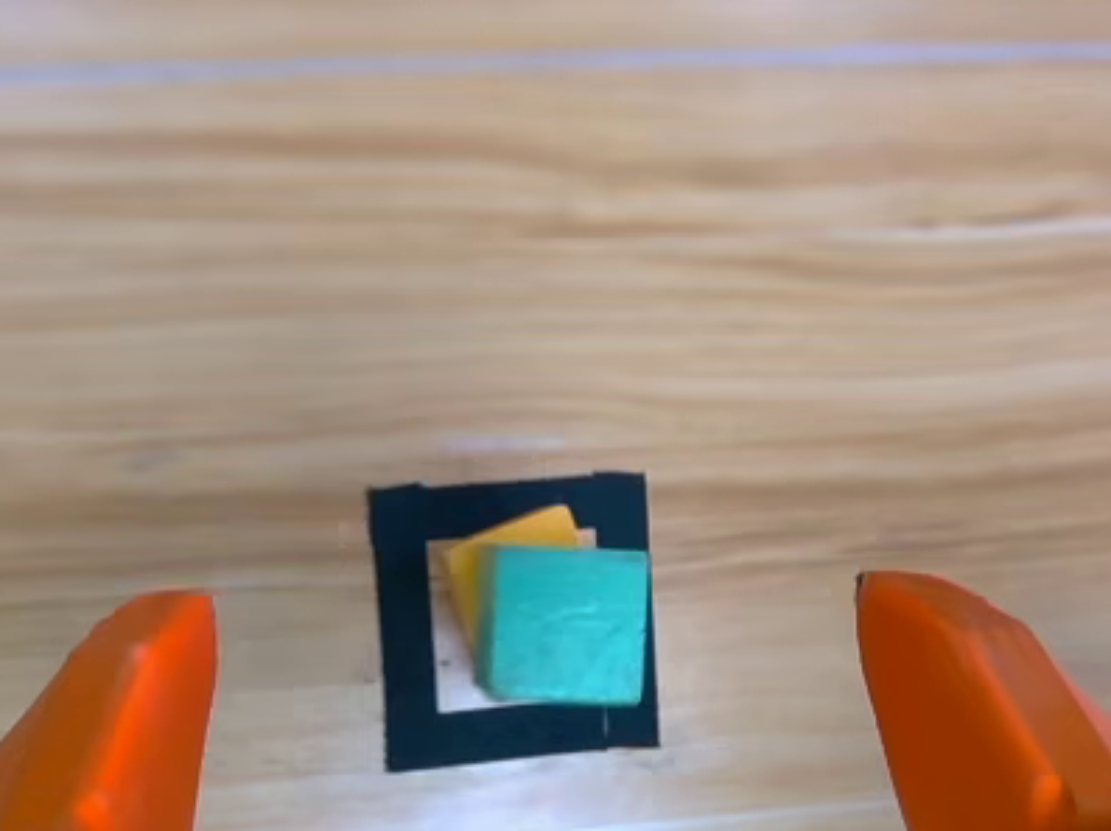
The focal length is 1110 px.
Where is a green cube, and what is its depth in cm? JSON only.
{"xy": [563, 628], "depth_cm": 28.5}
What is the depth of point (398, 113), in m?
0.398
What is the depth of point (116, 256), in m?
0.390
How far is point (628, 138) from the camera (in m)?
0.406
